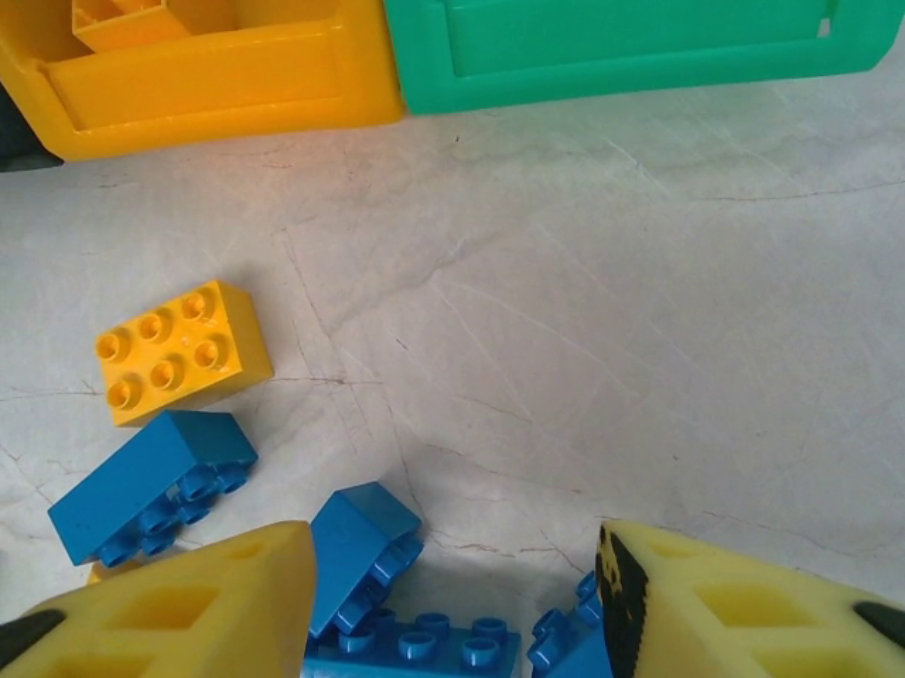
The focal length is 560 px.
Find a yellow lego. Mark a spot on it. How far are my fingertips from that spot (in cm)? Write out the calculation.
Where the fingertips would meet: at (454, 550), depth ≈ 9.3 cm
Yellow lego: at (177, 352), depth ≈ 17.3 cm
Forward = object depth - fingertip depth = 17.3 - 9.3 = 8.0 cm
Right of the fingertips ≈ -8.5 cm
Down from the fingertips ≈ -3.1 cm
Straight-line distance = √(forward² + right² + down²) = √(8.0² + (-8.5)² + (-3.1)²) = 12.1 cm
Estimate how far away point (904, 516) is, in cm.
14.0
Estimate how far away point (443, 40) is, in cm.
14.1
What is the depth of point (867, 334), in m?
0.149
